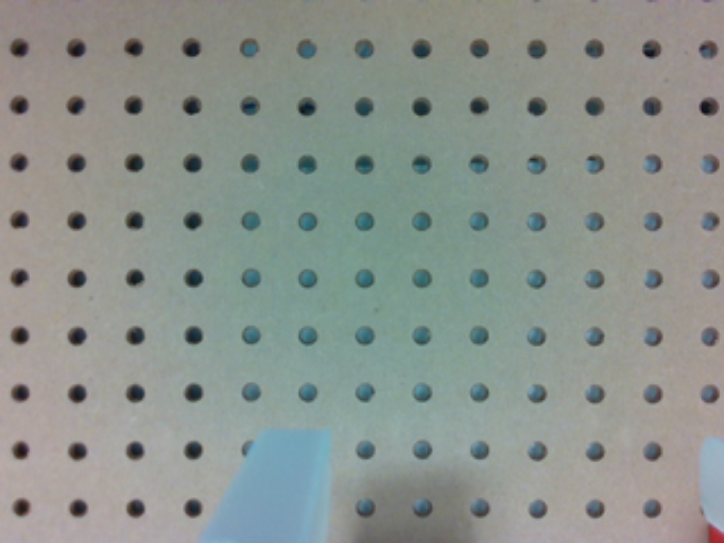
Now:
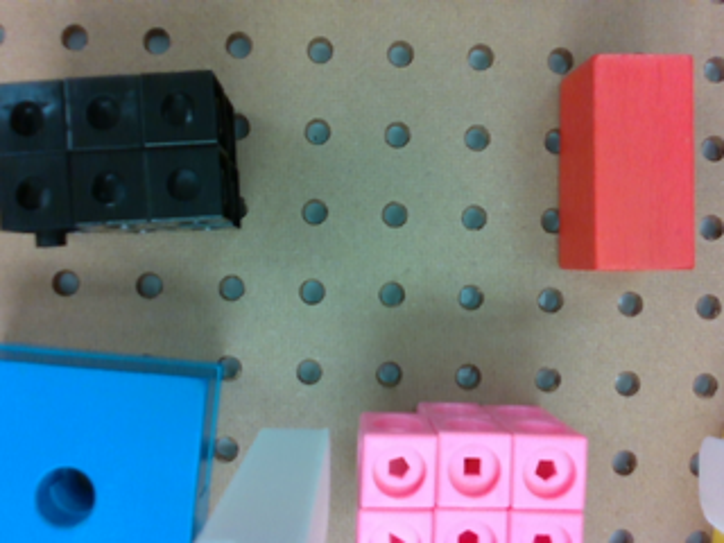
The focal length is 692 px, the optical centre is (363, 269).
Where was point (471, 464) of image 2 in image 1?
out of view
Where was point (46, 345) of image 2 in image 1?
out of view
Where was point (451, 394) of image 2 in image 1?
out of view
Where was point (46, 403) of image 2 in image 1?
out of view
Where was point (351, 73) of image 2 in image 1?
[560, 523]
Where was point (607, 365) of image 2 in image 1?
out of view
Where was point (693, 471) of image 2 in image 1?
out of view
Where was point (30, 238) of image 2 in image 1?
out of view
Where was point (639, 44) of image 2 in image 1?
out of view
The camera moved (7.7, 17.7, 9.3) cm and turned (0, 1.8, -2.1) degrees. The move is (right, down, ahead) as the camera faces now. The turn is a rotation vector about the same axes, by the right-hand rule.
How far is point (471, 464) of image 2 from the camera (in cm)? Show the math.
In image 1: out of view, so can't triangulate
Depth by eye ≈ 18.6 cm
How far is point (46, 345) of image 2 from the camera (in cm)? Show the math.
In image 1: out of view, so can't triangulate
Depth by eye ≈ 21.7 cm
